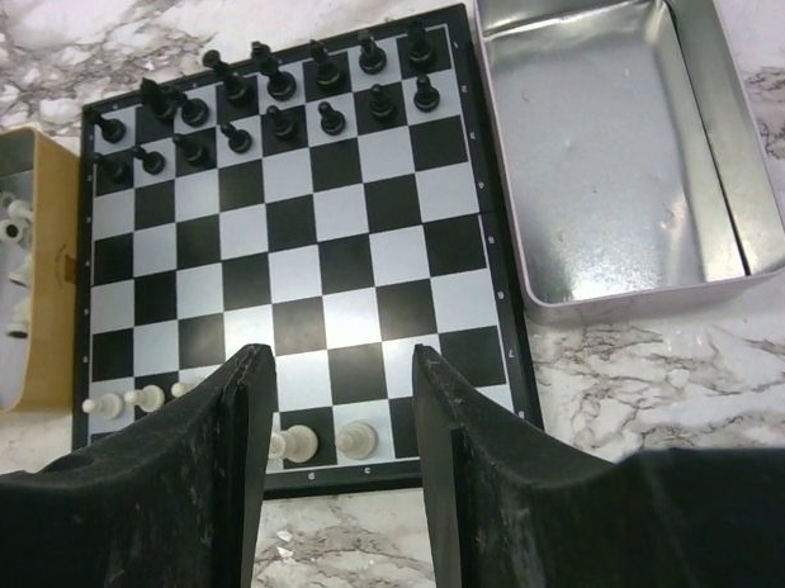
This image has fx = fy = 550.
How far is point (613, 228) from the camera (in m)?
0.300
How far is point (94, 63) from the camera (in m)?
0.428
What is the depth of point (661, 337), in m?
0.285
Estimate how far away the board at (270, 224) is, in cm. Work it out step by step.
Physical span ≈ 27.8 cm
Edges: (242, 62), (318, 491)
Span in pixels = √((318 − 242)² + (491 − 62)²) = 436 px
Distance from the camera = focal length × physical span / span in pixels = 550 × 27.8 / 436 = 35.1 cm
